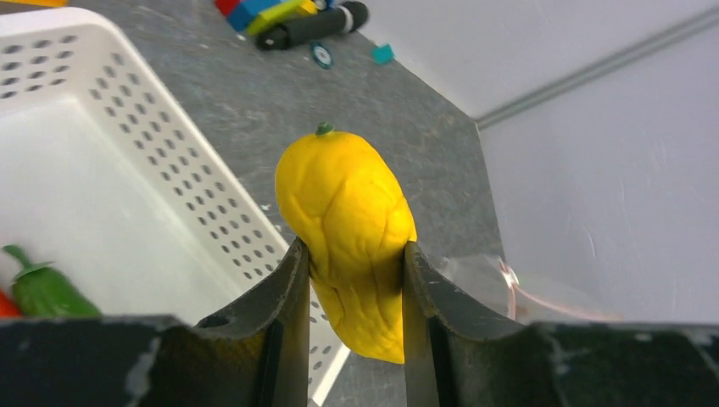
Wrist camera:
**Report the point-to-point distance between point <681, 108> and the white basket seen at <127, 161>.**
approx. 87.6 centimetres

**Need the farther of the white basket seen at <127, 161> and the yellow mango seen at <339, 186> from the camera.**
the white basket

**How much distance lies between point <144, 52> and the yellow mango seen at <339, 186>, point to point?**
approx. 30.9 centimetres

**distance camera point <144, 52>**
approx. 32.8 centimetres

